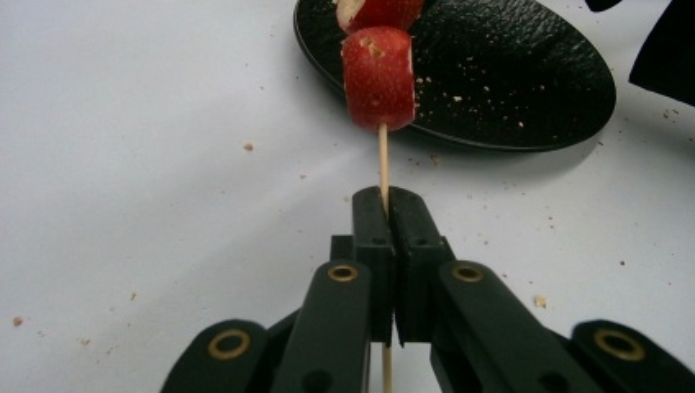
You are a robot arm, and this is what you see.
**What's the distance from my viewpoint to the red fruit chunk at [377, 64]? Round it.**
~9 centimetres

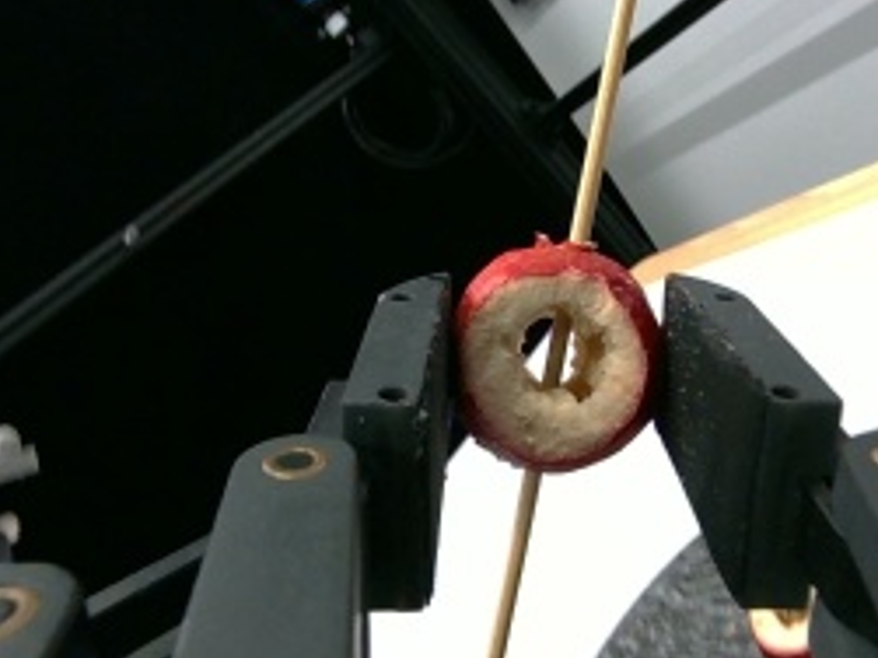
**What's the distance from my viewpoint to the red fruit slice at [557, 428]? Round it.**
~10 centimetres

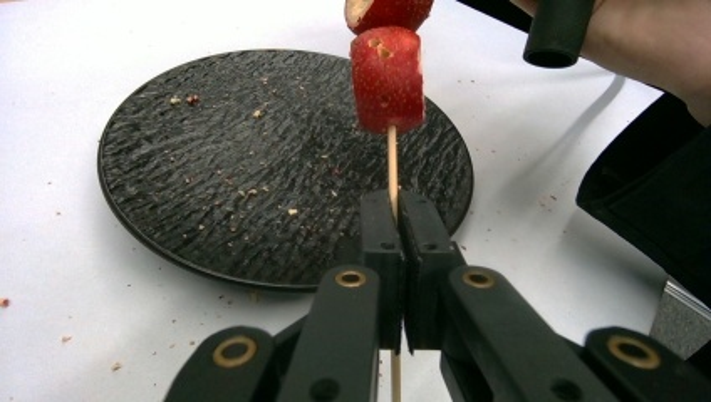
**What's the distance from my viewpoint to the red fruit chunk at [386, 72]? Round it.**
~10 centimetres

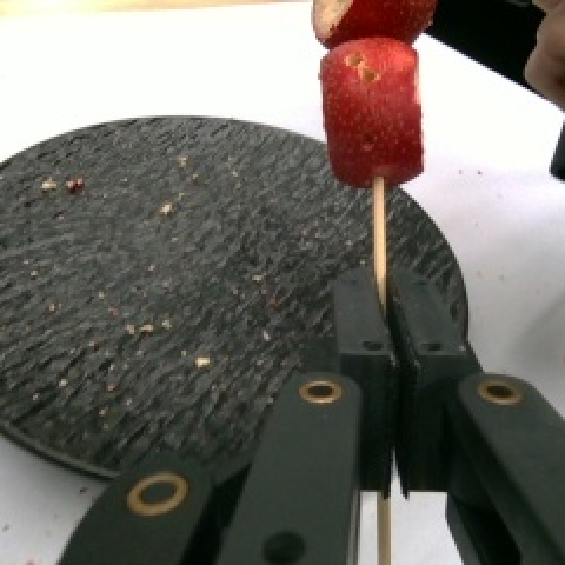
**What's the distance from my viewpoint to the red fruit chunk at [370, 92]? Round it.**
~10 centimetres

